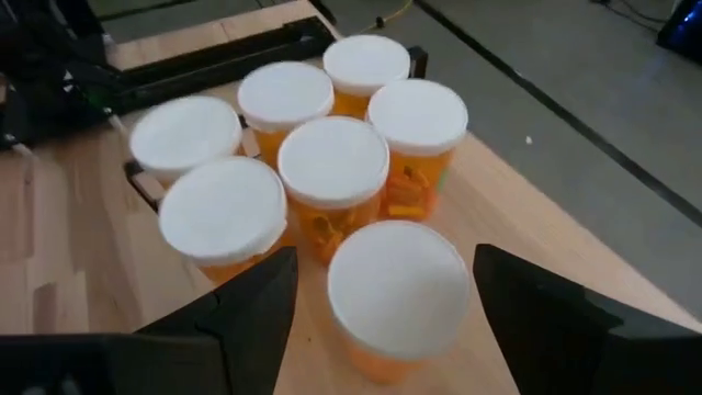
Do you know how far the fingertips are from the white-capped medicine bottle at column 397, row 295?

1.1 cm

